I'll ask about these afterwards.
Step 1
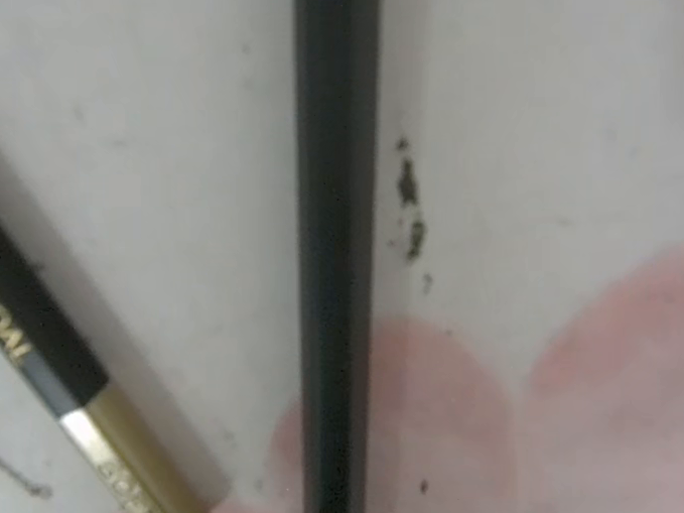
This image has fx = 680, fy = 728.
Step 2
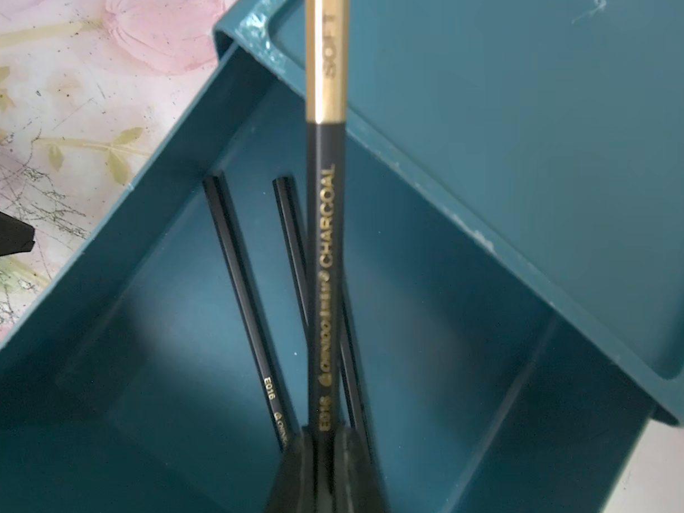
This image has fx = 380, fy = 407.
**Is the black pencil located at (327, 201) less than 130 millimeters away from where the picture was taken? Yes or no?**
yes

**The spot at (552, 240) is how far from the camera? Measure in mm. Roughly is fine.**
125

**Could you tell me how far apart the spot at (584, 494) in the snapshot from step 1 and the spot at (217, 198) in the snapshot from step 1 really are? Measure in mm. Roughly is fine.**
60

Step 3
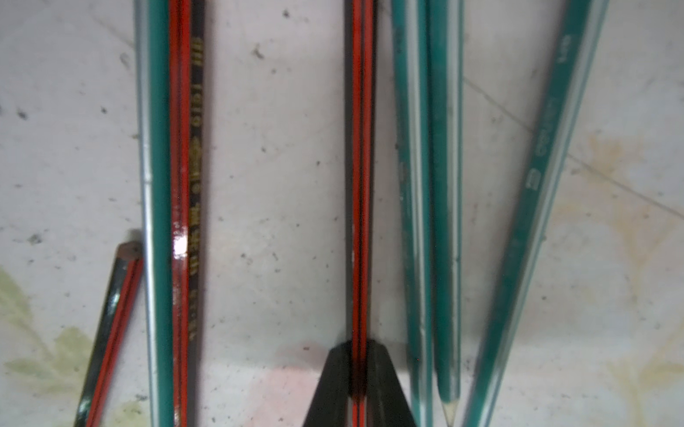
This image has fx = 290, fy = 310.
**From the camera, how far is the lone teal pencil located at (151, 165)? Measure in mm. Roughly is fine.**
72

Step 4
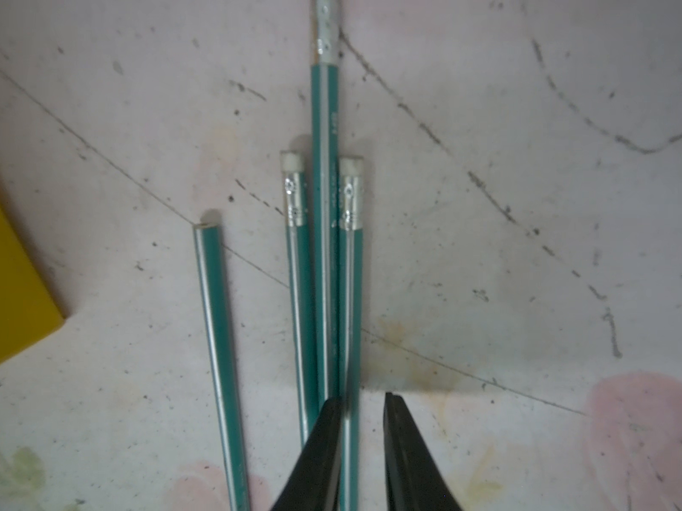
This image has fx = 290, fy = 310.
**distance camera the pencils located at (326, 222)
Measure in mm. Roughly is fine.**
88

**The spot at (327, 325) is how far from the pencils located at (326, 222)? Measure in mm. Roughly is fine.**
33

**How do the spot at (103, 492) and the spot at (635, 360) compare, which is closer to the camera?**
spot at (635, 360)

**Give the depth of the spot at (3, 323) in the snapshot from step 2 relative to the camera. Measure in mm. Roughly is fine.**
276

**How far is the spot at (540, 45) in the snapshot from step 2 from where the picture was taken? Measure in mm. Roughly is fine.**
132

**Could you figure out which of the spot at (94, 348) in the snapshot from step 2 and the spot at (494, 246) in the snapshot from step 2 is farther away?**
spot at (94, 348) in the snapshot from step 2

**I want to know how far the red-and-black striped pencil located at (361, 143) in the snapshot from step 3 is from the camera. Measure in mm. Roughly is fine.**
72

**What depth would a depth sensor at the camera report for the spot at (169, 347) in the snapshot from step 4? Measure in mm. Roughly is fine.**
111

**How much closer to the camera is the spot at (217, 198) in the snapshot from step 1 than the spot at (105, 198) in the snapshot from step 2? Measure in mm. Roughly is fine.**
230

